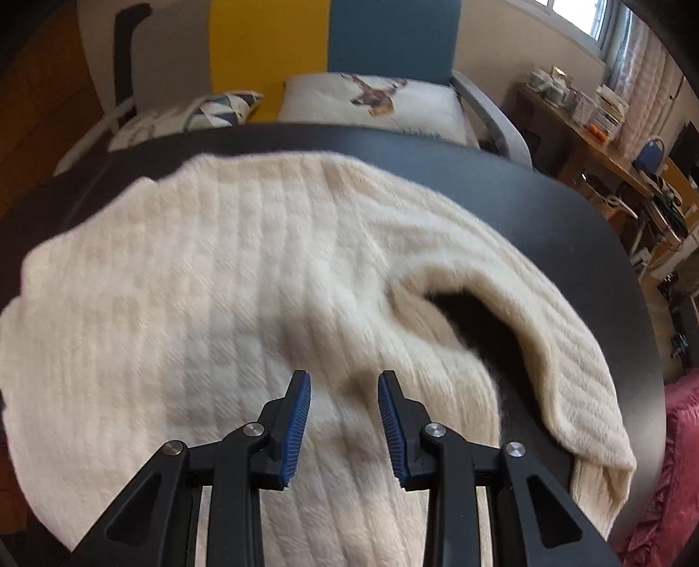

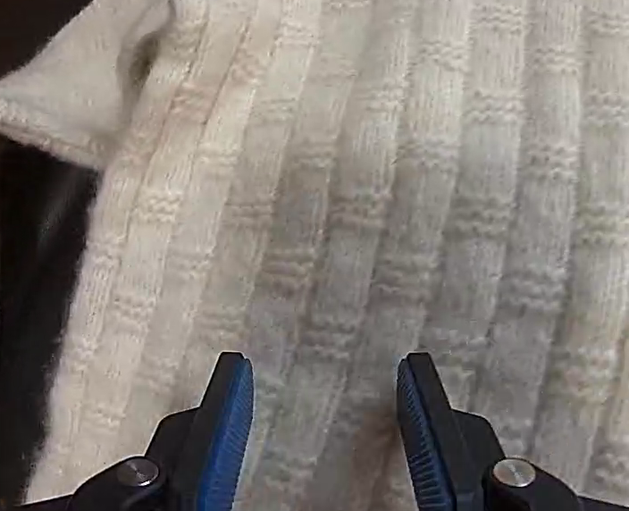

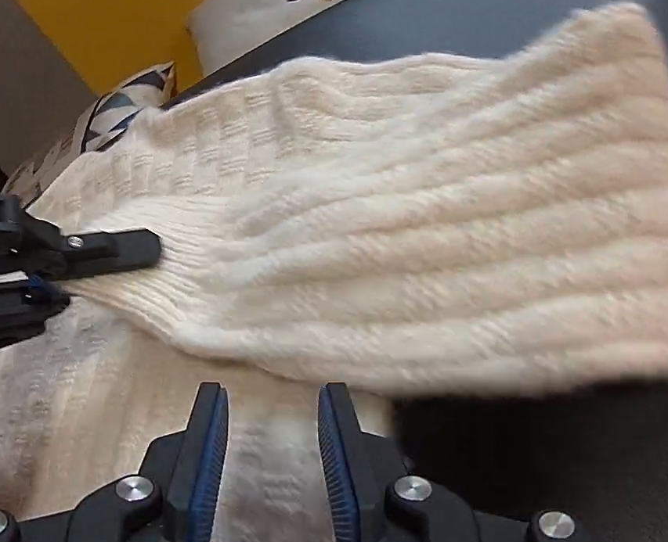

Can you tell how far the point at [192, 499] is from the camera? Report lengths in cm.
It's roughly 7.8 cm from the lens.
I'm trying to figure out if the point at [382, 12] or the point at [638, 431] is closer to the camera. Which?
The point at [638, 431], I think.
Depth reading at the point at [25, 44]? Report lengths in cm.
It's 80.1 cm away.
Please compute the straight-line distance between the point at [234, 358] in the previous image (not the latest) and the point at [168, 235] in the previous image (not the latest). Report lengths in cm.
Just about 6.0 cm.
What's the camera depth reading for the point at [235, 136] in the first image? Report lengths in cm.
About 29.8 cm.
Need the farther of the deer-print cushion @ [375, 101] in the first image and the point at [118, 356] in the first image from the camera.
The deer-print cushion @ [375, 101] in the first image.
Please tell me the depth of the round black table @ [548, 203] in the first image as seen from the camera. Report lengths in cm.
Around 27.0 cm.
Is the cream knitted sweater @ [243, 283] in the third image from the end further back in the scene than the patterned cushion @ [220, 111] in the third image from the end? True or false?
false
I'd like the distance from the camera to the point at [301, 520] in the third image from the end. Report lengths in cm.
About 8.9 cm from the camera.
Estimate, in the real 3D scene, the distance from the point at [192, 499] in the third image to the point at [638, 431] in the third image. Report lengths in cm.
Approximately 12.4 cm.
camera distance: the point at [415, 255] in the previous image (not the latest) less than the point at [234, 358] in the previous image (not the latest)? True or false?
false
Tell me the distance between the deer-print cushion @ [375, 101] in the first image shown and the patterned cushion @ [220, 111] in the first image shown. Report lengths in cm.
It comes to 40.2 cm.
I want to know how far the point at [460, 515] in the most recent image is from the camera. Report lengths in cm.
7.5 cm, roughly.
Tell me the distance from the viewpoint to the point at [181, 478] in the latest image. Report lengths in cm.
Around 8.3 cm.
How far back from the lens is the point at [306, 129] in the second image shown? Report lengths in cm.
15.8 cm or so.
